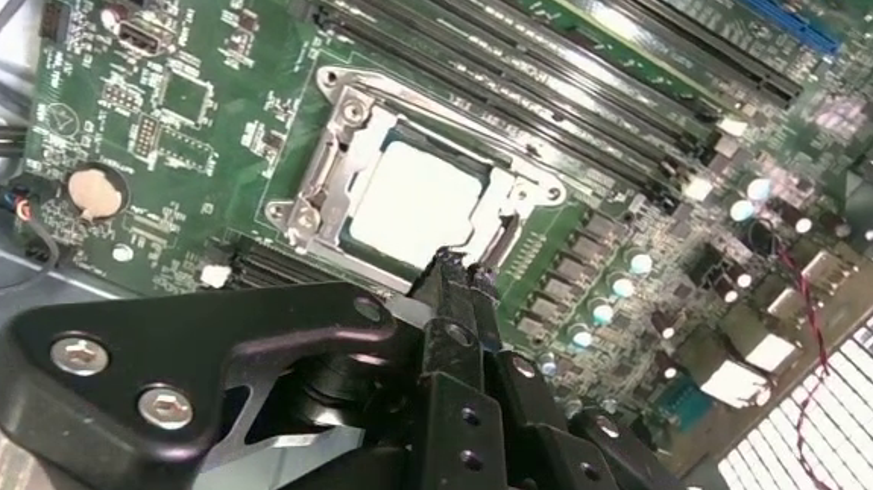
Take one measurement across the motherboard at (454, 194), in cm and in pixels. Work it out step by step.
Actual span ~ 31.1 cm
Edge pixels: (32, 194), (844, 194)
Span in pixels = 844 - 32 = 812 px
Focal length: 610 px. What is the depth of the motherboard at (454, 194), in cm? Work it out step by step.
Distance = focal length * actual span / span in pixels = 610 * 31.1 / 812 = 23.4 cm
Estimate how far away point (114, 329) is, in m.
0.076
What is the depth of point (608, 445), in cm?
11.1
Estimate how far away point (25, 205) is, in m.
0.221
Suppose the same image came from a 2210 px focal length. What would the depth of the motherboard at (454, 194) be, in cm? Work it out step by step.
Distance = focal length * actual span / span in pixels = 2210 * 31.1 / 812 = 84.6 cm
